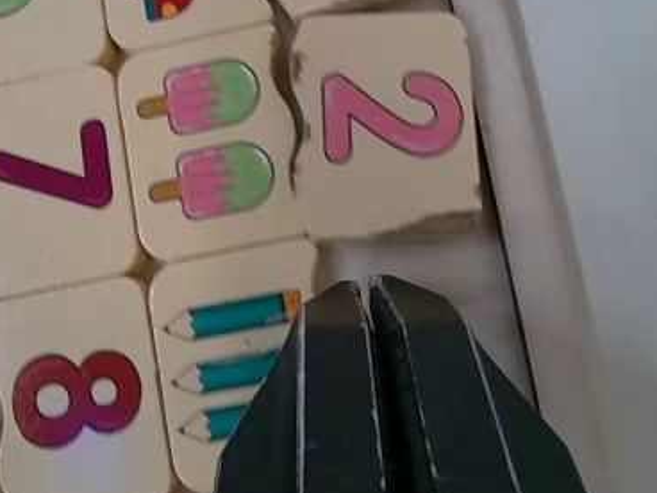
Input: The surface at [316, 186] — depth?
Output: It's about 10.6 cm away.
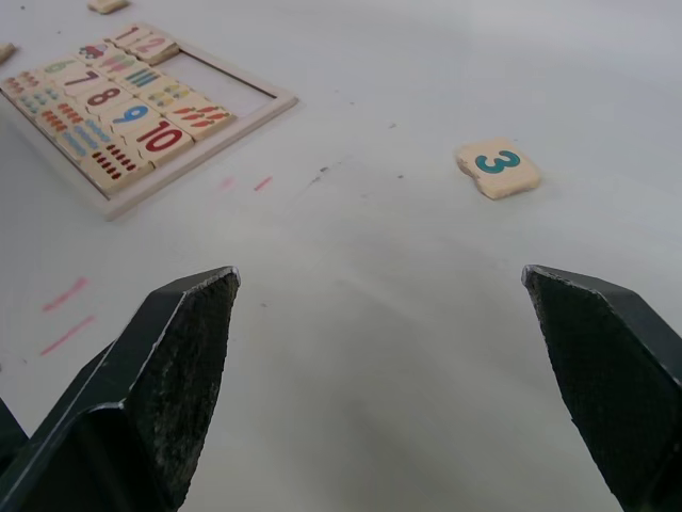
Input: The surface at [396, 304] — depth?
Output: It's about 15.8 cm away.
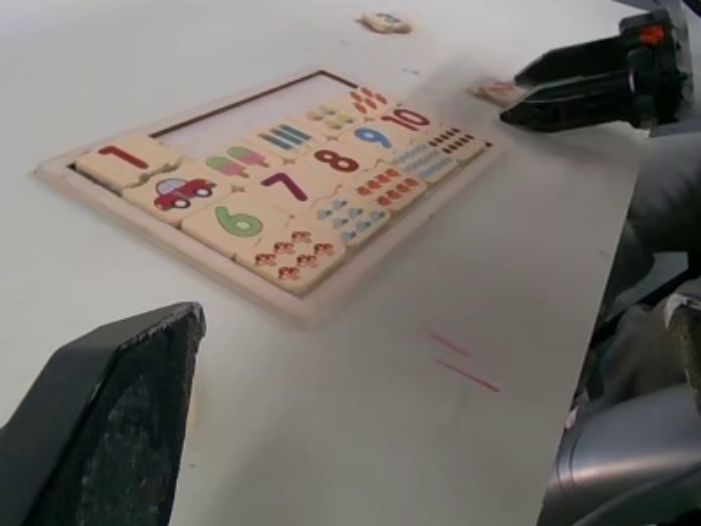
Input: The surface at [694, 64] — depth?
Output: It's about 37.4 cm away.
